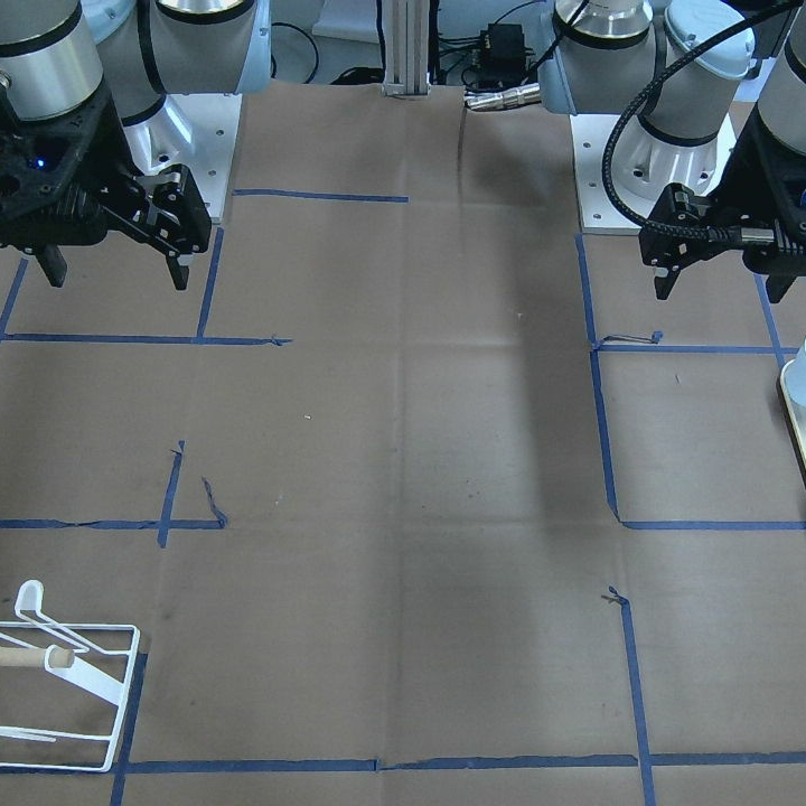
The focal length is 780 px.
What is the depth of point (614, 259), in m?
1.05
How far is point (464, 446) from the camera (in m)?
0.91
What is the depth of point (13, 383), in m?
0.92
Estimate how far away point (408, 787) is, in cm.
72.7
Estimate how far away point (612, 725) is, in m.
0.76
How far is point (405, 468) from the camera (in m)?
0.89
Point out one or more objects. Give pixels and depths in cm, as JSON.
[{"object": "aluminium frame post", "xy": [406, 21], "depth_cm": 108.7}]
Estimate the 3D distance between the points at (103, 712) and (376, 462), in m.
0.36
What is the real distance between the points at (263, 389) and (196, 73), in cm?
38.9
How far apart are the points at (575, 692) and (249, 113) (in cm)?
92.3
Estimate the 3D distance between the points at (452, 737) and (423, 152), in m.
0.80
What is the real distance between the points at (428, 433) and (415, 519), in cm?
10.7
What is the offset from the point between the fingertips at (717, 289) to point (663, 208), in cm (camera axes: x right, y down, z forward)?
-6.3, -4.6, -7.5
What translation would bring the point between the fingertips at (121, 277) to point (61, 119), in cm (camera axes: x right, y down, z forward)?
3.4, -6.4, -15.6
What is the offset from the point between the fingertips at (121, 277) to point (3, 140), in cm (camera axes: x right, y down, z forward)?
0.8, -4.7, -16.8
